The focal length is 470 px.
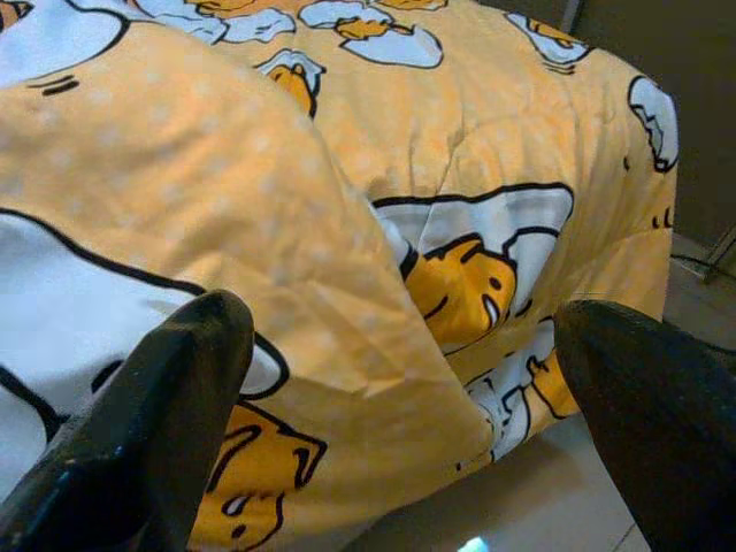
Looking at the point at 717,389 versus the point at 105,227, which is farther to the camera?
the point at 105,227

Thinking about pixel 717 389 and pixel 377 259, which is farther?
pixel 377 259

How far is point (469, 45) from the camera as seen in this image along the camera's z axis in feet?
1.73

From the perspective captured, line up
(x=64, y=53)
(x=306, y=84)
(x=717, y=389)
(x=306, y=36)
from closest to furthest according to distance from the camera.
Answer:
(x=717, y=389) < (x=64, y=53) < (x=306, y=84) < (x=306, y=36)

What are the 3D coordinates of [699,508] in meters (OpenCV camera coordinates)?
(0.045, 0.032, 0.064)

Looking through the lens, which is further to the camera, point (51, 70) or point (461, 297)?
point (461, 297)

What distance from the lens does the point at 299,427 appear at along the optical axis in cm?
28.8

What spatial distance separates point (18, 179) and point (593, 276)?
564 millimetres

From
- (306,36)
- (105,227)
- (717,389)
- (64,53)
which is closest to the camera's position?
(717,389)

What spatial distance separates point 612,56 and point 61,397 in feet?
2.16

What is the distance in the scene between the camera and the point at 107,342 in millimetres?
228

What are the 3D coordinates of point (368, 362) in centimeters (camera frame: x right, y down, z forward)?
(0.1, 5.5, 28.9)

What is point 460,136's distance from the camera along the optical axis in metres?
0.40

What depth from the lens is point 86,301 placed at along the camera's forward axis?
22.6cm

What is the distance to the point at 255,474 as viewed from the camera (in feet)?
0.93

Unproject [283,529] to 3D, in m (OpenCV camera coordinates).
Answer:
(-0.055, 0.170, 0.313)

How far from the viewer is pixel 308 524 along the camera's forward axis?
32.3cm

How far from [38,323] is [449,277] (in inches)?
9.56

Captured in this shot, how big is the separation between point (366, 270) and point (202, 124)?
124 mm

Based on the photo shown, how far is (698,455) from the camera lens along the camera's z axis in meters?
0.06

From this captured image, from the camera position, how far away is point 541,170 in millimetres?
415

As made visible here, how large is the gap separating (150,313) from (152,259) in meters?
0.03

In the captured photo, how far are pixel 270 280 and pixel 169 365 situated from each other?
7.52 inches
